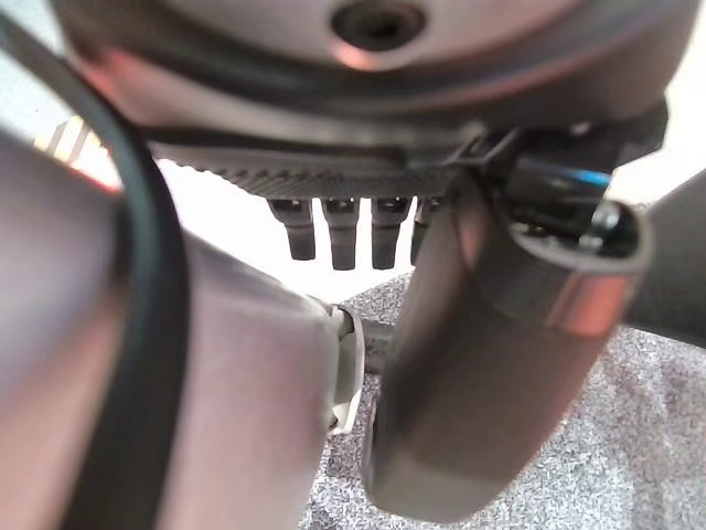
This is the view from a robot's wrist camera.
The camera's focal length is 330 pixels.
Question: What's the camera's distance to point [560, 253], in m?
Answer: 0.076m

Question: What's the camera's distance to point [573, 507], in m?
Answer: 0.439m

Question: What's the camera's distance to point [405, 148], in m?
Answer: 0.064m

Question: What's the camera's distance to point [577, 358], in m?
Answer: 0.083m

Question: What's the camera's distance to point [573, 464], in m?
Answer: 0.450m

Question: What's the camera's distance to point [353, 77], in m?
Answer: 0.060m

